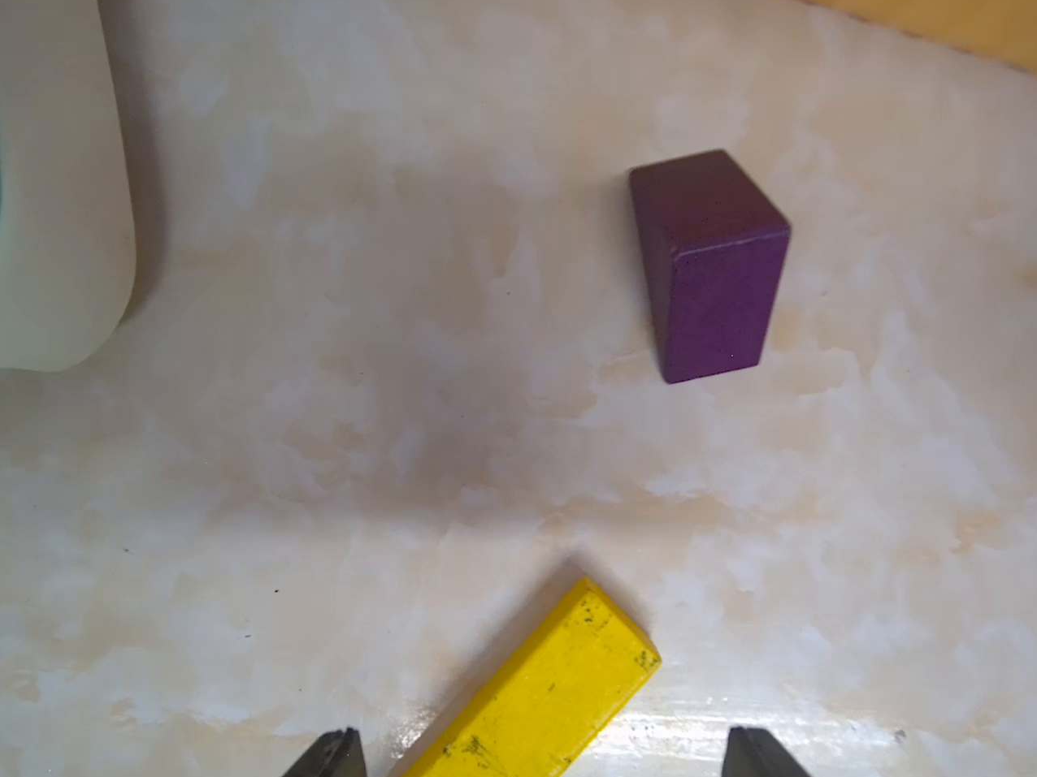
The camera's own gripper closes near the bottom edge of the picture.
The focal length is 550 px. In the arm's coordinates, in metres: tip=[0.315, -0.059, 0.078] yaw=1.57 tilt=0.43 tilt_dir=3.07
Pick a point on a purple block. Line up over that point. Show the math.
Purple block: at (709, 261)
Spot straight below the gripper: (532, 646)
Error right in the picture ≈ 0.042 m
Error up in the picture ≈ 0.092 m
Picture right, in the arm's axes = (cos(yaw), sin(yaw)) = (cos(1.57), sin(1.57)) = (0.001, 1.000)
Picture up, in the arm's axes = (-sin(yaw), cos(yaw)) = (-1.000, 0.001)
Move = error right · picture right + error up · picture up = 0.042 · (0.001, 1.000) + 0.092 · (-1.000, 0.001) = (-0.092, 0.042) m
Goal = tip + move = (0.315, -0.059) + (-0.092, 0.042) = (0.223, -0.017) m
Distance to move = √((-0.092)² + 0.042²) = 0.101 m
Lined up before moving (within 0.02 m)? 0.101 ≥ 0.02, so no
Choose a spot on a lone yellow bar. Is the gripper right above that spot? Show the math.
Lone yellow bar: at (517, 738)
Spot straight below the gripper: (532, 646)
Error right in the picture ≈ -0.005 m
Error up in the picture ≈ -0.024 m
Picture right, in the arm's axes = (cos(yaw), sin(yaw)) = (cos(1.57), sin(1.57)) = (0.001, 1.000)
Picture up, in the arm's axes = (-sin(yaw), cos(yaw)) = (-1.000, 0.001)
Move = error right · picture right + error up · picture up = -0.005 · (0.001, 1.000) + (-0.024) · (-1.000, 0.001) = (0.024, -0.005) m
Goal = tip + move = (0.315, -0.059) + (0.024, -0.005) = (0.339, -0.064) m
Distance to move = √(0.024² + (-0.005)²) = 0.025 m
Lined up (within 0.02 m)? 0.025 ≥ 0.02, so no
